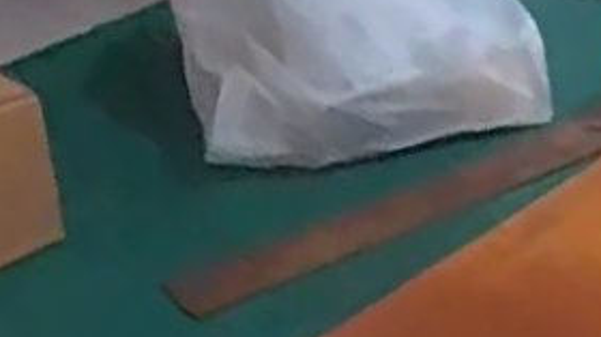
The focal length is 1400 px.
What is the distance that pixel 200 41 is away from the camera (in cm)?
102.7

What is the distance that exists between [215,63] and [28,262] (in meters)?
0.21

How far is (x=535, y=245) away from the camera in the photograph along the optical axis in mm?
800

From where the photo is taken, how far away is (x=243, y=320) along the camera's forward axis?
2.694 feet

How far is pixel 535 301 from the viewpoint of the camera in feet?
2.48

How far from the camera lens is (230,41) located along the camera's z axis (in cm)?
99.0

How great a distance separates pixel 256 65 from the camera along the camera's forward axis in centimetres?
94.0

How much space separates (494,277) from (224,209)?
28.0 centimetres

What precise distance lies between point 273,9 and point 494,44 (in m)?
0.16

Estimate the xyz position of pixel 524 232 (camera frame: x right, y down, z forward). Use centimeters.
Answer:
(13.2, 3.8, 81.8)

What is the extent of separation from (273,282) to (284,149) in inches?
6.03

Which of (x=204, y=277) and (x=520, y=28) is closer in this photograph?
(x=204, y=277)

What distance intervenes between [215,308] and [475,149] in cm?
24.2

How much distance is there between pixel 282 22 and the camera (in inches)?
38.19

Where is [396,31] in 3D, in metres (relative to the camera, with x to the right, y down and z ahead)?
(0.062, -0.089, 0.904)

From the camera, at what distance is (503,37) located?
0.92 metres

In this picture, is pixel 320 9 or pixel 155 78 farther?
pixel 155 78

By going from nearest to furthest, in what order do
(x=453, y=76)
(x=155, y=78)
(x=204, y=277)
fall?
1. (x=204, y=277)
2. (x=453, y=76)
3. (x=155, y=78)

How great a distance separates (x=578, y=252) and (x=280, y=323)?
0.590ft

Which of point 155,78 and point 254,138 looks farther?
point 155,78

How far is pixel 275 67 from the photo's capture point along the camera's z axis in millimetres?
942

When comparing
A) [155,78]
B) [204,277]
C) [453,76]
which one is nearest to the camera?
[204,277]

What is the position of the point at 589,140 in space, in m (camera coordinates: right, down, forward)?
(0.194, -0.019, 0.930)
